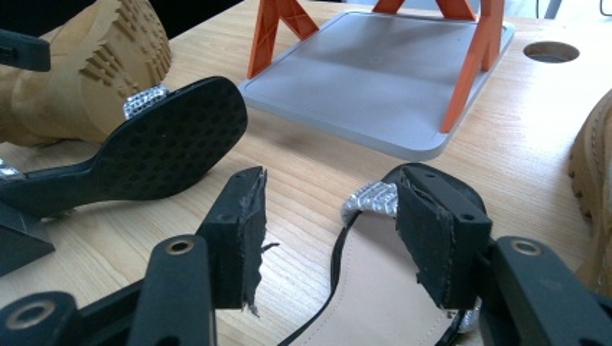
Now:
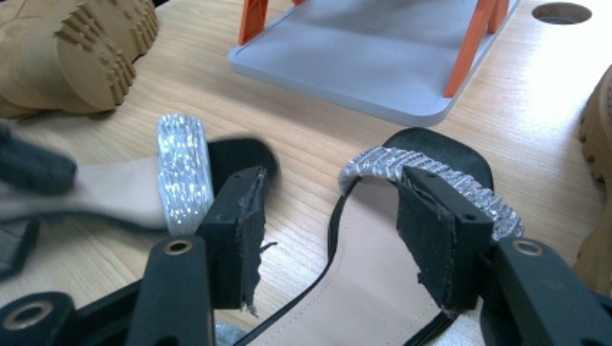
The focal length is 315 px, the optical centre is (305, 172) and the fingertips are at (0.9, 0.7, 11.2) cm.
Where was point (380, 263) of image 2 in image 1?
[380, 293]
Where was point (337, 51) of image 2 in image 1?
[340, 85]
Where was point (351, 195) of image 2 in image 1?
[353, 227]
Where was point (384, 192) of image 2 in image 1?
[383, 225]
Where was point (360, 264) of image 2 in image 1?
[361, 294]
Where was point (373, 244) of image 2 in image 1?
[373, 274]
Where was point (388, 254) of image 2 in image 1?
[388, 285]
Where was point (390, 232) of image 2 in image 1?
[389, 264]
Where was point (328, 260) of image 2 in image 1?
[331, 289]
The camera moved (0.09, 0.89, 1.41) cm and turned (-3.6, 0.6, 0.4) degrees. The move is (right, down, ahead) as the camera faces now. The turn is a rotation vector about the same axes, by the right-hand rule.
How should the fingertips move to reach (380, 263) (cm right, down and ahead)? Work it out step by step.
Match in image 1: (380, 293)
Lens distortion: small
With the camera's turn undone = (380, 293) rotated by (3.6, -0.6, -0.4) degrees = (376, 270)
Shift in y = 270 - 263 = 7 px, too small to triangulate
Estimated depth ≈ 16.8 cm
Right of the camera = (x - centre x) · depth / focal length = (380 - 305) · 16.8 / 315 = 4.0 cm
Down from the camera = (y - centre y) · depth / focal length = (263 - 172) · 16.8 / 315 = 4.9 cm
From the fingertips = (right, down, depth) - fingertips = (4.0, 4.9, 16.8) - (0.9, 0.7, 11.2) = (3.1, 4.2, 5.6) cm
Between the fingers? no
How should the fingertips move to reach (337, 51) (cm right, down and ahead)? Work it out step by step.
Match in image 1: (340, 85)
Lens distortion: small, but there's too little parallax to triangulate reliably
Estimated depth ≈ 32.2 cm
Right of the camera = (x - centre x) · depth / focal length = (337 - 305) · 32.2 / 315 = 3.3 cm
Down from the camera = (y - centre y) · depth / focal length = (51 - 172) · 32.2 / 315 = -12.4 cm
From the fingertips = (right, down, depth) - fingertips = (3.3, -12.4, 32.2) - (0.9, 0.7, 11.2) = (2.4, -13.1, 21.0) cm
Between the fingers? no
